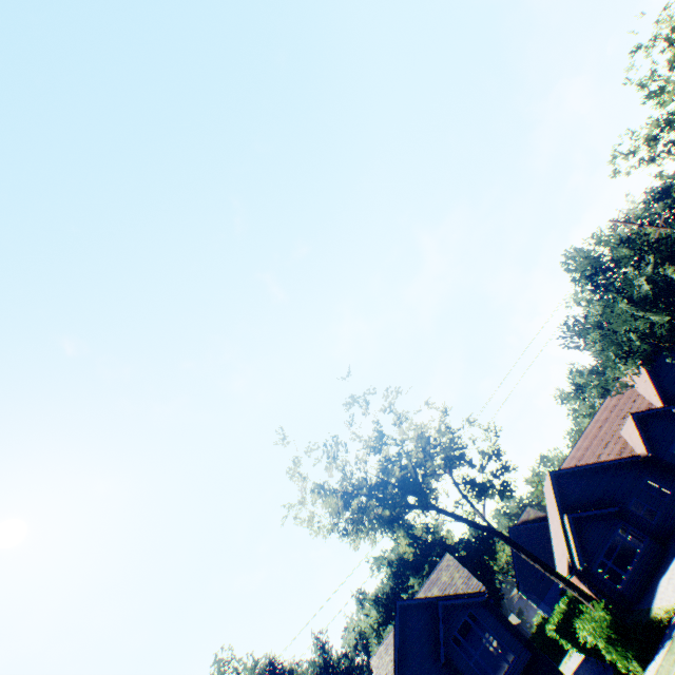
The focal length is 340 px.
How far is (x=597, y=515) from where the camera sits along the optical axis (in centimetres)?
2495

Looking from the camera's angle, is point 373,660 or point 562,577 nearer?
point 562,577

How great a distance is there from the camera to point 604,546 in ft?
78.0

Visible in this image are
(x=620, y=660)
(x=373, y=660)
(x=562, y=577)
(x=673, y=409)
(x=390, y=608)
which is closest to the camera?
(x=620, y=660)

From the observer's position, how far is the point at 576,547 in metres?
23.9

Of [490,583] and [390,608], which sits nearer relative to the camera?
[390,608]

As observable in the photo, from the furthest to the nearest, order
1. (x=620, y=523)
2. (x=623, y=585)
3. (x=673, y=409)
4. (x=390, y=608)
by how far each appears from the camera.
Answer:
1. (x=390, y=608)
2. (x=673, y=409)
3. (x=620, y=523)
4. (x=623, y=585)

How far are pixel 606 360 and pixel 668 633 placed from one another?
18355 millimetres

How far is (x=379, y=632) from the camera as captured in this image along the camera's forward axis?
188 ft

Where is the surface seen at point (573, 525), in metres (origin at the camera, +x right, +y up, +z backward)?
(17.25, -13.78, -24.70)

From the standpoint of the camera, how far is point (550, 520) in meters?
31.2

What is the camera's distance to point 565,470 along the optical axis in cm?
2795

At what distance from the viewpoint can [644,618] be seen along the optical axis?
18.8 m

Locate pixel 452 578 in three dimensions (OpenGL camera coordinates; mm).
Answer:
(9902, -20663, -28938)

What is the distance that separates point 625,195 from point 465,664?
1490 inches

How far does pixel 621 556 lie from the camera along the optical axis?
31.1m

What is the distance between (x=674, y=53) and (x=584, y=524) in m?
51.4

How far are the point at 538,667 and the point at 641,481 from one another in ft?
50.0

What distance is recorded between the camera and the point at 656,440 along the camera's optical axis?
26.3 meters

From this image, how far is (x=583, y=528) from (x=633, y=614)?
193 inches

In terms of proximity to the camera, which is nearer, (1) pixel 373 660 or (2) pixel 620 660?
(2) pixel 620 660

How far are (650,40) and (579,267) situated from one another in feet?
92.5

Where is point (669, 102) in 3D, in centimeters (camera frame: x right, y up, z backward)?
(3732, 2640, -3797)
